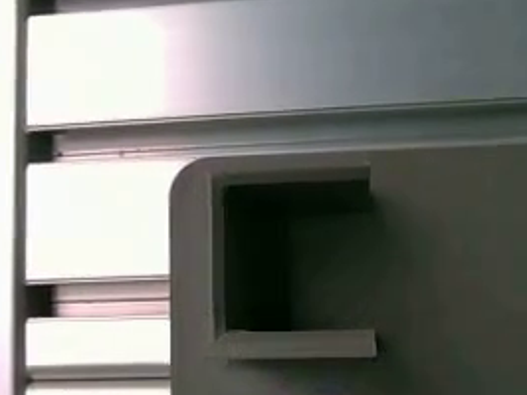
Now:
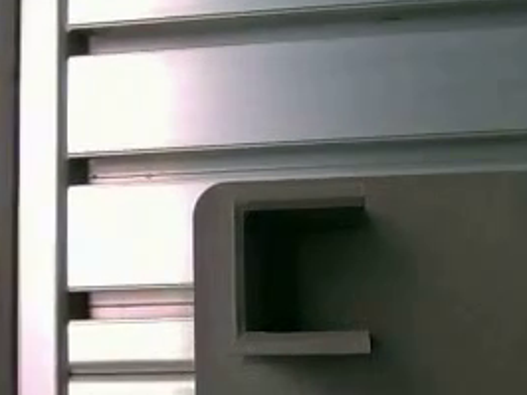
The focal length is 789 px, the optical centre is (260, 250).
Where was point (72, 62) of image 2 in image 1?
[32, 22]
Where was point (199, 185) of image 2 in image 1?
[177, 162]
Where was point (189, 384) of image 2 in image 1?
[165, 391]
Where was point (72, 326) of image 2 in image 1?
[31, 324]
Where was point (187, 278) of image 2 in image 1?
[164, 269]
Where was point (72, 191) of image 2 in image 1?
[32, 169]
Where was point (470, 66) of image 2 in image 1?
[490, 25]
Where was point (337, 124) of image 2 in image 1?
[337, 91]
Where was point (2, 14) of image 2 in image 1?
out of view
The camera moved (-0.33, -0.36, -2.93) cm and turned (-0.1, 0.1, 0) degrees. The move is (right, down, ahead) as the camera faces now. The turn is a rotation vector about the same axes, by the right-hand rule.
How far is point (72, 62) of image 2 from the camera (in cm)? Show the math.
In image 1: (32, 22)
Lens distortion: small
Without the rotation = (32, 22) rotated by (0.1, -0.1, 0) degrees = (30, 20)
Disparity in x = 30 − 72 = -42 px
Pixels from centre = 30 − 260 = -230 px
Depth = (focal length × move right − pixels from centre × move ahead) / disparity = (789 × (-0.33) − (-230) × (-2.93)) / (-42) = (-260.37 − 673.9) / (-42) = -934.27 / (-42) = 22.2 cm
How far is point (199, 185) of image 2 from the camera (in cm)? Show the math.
In image 1: (177, 162)
Lens distortion: small
Without the rotation = (177, 162) rotated by (0.1, -0.1, 0) degrees = (176, 161)
Disparity in y = 161 − 185 = -24 px
Pixels from centre = 161 − 250 = -89 px
Depth = (focal length × move down − pixels from centre × move ahead) / disparity = (789 × (-0.36) − (-89) × (-2.93)) / (-24) = (-284.04 − 260.77) / (-24) = -544.81 / (-24) = 22.7 cm
